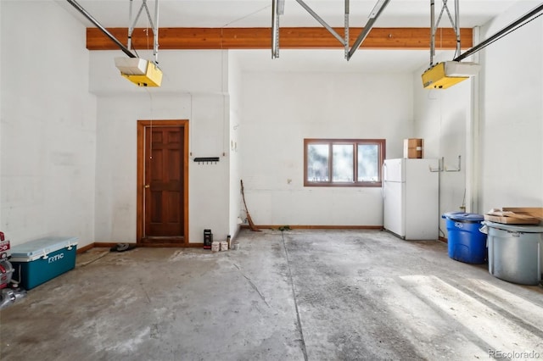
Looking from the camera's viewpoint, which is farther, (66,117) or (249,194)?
(249,194)

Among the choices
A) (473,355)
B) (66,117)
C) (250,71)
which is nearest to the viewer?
(473,355)

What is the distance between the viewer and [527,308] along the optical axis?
2334mm

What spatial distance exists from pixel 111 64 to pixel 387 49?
480cm

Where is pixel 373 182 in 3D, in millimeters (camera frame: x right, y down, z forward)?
(2442, 51, 5785)

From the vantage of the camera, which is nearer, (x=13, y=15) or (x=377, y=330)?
(x=377, y=330)

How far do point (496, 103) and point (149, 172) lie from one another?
581 centimetres

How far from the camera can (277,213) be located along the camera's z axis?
5762 millimetres

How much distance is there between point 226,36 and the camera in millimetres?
4090

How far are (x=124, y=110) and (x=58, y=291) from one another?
3.02 m

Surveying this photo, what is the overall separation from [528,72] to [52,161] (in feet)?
21.7

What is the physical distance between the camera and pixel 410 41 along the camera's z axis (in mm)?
4129

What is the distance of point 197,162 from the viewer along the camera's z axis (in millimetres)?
4316

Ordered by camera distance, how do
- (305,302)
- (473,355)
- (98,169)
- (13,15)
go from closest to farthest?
(473,355) < (305,302) < (13,15) < (98,169)

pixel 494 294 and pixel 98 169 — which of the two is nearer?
pixel 494 294

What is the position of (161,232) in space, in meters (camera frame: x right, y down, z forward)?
(-2.06, 0.98, 4.54)

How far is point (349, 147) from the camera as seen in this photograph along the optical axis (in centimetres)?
588

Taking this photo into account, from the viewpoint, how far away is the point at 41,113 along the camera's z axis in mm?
3266

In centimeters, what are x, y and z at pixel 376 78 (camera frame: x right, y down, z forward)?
(249, -243, 577)

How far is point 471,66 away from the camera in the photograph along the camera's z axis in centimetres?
271

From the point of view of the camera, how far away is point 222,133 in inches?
170

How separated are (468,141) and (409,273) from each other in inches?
102

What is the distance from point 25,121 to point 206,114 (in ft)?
7.76
